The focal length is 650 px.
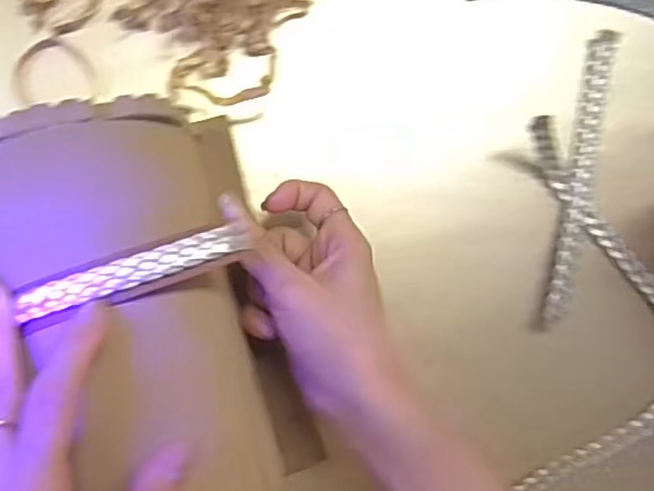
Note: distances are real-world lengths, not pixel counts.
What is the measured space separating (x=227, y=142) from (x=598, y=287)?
24.2 cm

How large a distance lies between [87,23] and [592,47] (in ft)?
1.059

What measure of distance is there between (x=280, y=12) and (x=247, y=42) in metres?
0.030

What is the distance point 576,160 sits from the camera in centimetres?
42.1

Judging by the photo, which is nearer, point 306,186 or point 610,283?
point 306,186

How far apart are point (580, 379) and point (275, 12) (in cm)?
29.0

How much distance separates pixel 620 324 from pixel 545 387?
0.060m

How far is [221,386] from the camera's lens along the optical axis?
30.6cm

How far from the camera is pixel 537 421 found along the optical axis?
16.24 inches

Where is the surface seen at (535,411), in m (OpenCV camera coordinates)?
(0.124, 0.099, 0.413)

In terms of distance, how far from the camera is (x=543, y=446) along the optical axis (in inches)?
16.20

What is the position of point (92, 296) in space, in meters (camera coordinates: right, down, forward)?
(-0.095, 0.020, 0.257)

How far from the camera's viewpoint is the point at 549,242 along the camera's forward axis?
412mm

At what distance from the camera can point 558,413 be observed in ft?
1.357

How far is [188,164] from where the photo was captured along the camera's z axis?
1.151 ft

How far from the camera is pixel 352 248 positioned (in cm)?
34.0

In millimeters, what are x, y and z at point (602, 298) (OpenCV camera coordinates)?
(166, 31, 415)

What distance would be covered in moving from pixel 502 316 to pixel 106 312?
0.246 m

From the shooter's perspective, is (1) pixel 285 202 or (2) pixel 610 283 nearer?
(1) pixel 285 202

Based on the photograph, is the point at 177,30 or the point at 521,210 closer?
the point at 177,30

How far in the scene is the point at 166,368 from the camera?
0.269 m
